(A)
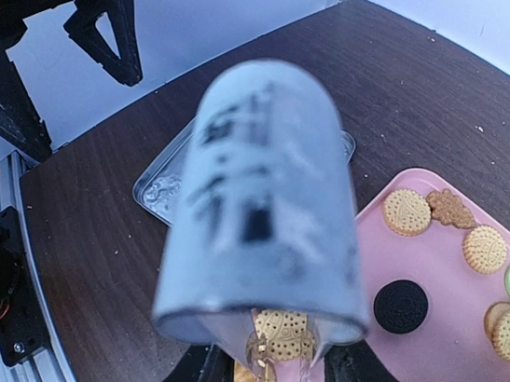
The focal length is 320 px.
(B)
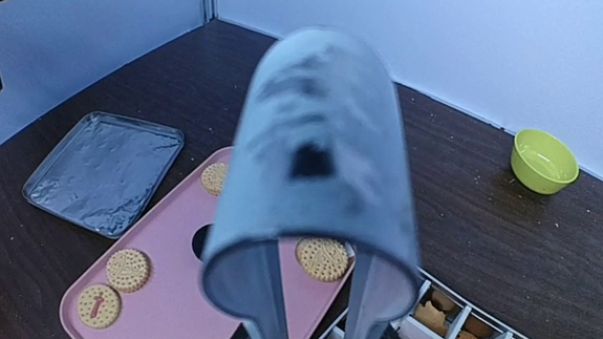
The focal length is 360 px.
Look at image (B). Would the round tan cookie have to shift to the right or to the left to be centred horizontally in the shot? right
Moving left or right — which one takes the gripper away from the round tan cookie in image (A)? left
